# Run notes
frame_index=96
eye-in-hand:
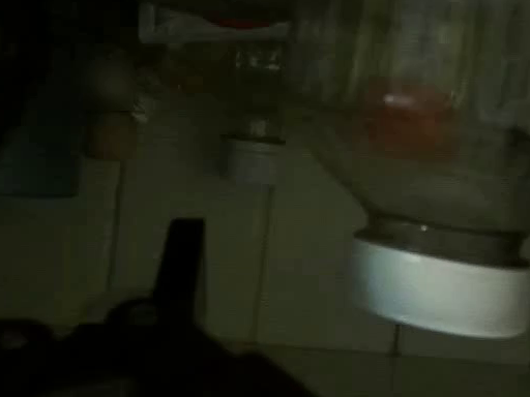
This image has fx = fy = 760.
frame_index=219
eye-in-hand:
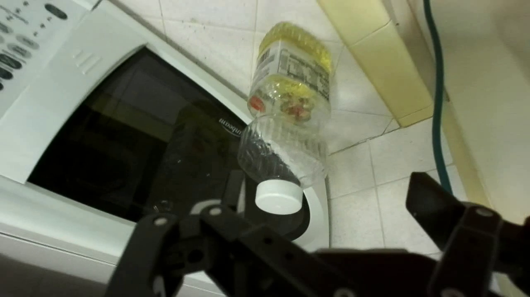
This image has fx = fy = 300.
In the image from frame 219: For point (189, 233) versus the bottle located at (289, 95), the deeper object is the bottle located at (289, 95).
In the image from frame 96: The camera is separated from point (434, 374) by 16.4 in.
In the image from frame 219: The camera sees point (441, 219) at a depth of 5.1 in.
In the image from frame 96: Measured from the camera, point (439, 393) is 15.4 in away.
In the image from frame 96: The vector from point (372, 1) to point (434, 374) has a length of 12.4 in.
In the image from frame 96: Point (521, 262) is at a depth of 6.3 in.
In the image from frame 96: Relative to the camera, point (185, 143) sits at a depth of 15.9 in.
